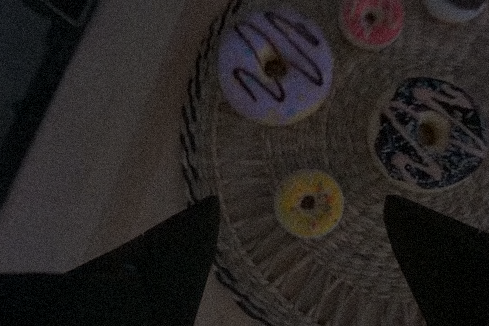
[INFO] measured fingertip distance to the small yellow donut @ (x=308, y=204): 0.099 metres
